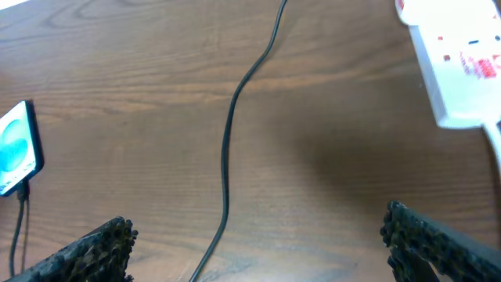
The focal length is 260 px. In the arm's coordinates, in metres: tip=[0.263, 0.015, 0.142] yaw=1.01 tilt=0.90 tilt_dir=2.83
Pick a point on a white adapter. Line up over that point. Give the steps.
White adapter: at (455, 27)
Spot straight below the gripper: (297, 247)
Offset right in the picture ≈ 0.158 m
Offset up in the picture ≈ 0.182 m
Picture right, in the arm's axes = (cos(yaw), sin(yaw)) = (cos(1.01), sin(1.01)) = (0.532, 0.847)
Picture up, in the arm's axes = (-sin(yaw), cos(yaw)) = (-0.847, 0.532)
Move = offset right × picture right + offset up × picture up = 0.158 × (0.532, 0.847) + 0.182 × (-0.847, 0.532) = (-0.070, 0.231) m
Goal = tip + move = (0.263, 0.015) + (-0.070, 0.231) = (0.193, 0.246) m
Distance to move = √((-0.070)² + 0.231²) = 0.241 m
Lined up before the move (within 0.02 m)? 0.241 ≥ 0.02, so no
